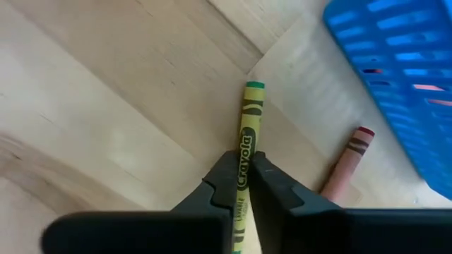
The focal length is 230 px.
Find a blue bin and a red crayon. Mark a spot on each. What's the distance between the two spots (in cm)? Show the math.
Blue bin: at (391, 34), depth ≈ 8.0 cm
Red crayon: at (360, 141), depth ≈ 11.8 cm
Difference across the image ≈ 4.2 cm
Depth difference = 11.8 − 8.0 = 3.8 cm
Straight-line distance = √(difference across the image² + depth difference²) = √(4.2² + 3.8²) = 5.7 cm
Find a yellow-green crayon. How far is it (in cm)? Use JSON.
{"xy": [255, 89], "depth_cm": 10.0}
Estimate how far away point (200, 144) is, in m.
0.103
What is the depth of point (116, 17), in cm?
8.9
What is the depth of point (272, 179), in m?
0.077
